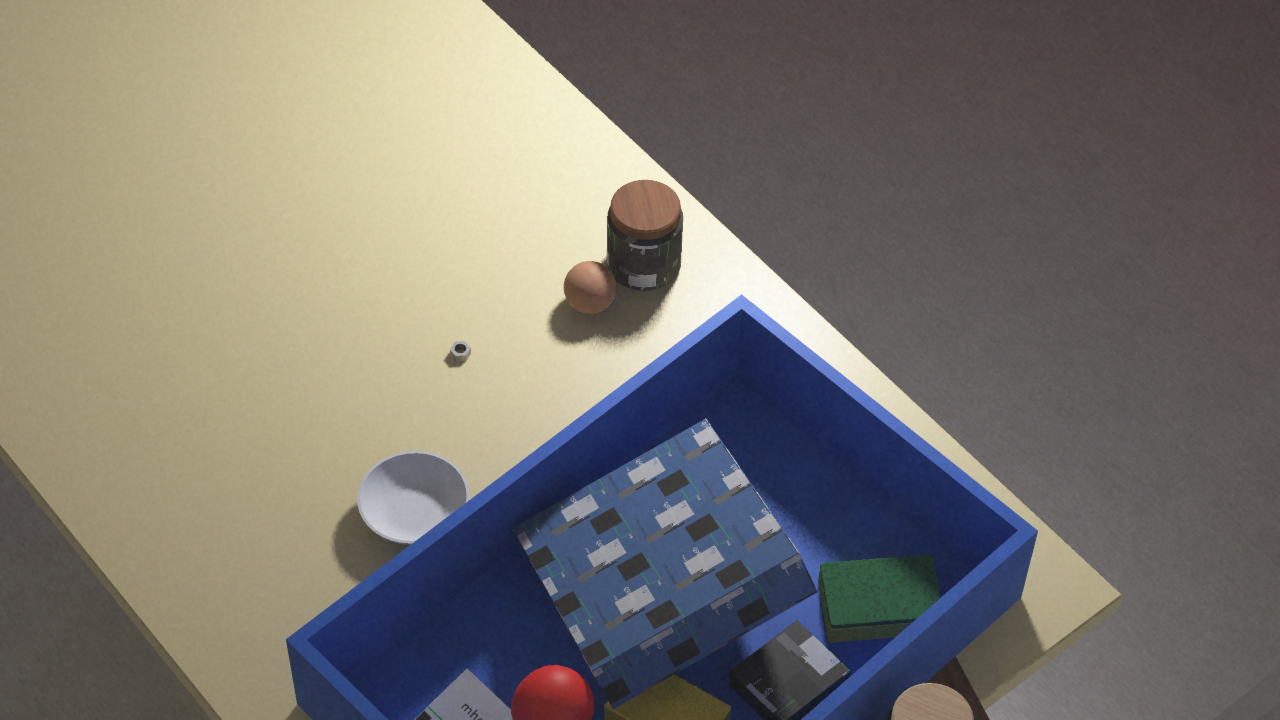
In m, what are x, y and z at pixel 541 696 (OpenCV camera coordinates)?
(-0.090, 0.306, 2.341)

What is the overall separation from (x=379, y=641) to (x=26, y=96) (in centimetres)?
86.5

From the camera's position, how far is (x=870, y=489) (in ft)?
8.653

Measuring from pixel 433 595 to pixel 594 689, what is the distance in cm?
18.3

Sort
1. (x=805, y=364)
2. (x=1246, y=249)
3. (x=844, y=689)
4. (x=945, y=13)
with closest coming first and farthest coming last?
(x=844, y=689), (x=805, y=364), (x=1246, y=249), (x=945, y=13)

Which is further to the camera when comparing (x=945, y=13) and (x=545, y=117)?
(x=945, y=13)

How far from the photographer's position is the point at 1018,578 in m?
2.517

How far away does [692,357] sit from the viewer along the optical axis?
8.577 ft

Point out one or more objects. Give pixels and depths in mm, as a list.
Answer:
- bowl [410, 494]: 2622 mm
- sponge [876, 595]: 2521 mm

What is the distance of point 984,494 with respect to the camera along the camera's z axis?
2494 mm

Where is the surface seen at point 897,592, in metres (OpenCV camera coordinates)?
(0.252, 0.228, 2.523)

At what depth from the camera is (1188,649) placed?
11.466 ft

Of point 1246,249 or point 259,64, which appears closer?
point 259,64

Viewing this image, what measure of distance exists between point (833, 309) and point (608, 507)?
54.68 inches

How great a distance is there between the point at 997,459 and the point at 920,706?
136.1 centimetres

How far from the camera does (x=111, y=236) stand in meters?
2.828

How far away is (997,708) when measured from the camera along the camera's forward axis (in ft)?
11.265

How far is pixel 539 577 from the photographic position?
2.475 meters
